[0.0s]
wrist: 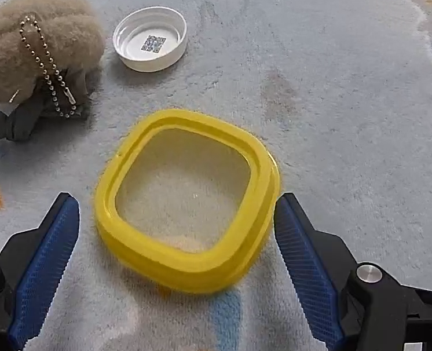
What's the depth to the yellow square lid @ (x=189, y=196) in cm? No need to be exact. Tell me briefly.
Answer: Looks like 15 cm.
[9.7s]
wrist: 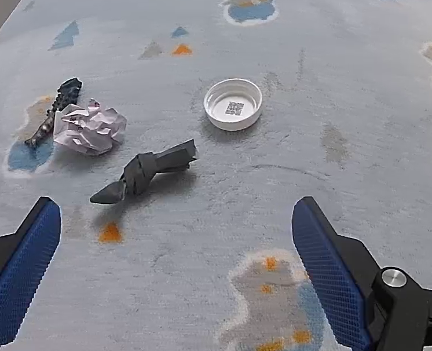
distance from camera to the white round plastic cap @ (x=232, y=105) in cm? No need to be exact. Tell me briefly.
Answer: 25 cm from the camera.
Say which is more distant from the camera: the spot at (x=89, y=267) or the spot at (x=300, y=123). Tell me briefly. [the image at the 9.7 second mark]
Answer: Farther: the spot at (x=300, y=123)
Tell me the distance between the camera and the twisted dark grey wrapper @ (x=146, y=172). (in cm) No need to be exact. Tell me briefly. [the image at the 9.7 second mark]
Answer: The twisted dark grey wrapper @ (x=146, y=172) sits about 21 cm away.
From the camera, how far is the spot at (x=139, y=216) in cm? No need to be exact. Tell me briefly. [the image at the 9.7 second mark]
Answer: Looks like 22 cm.
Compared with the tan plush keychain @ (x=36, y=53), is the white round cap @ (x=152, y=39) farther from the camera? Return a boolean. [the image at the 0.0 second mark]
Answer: true
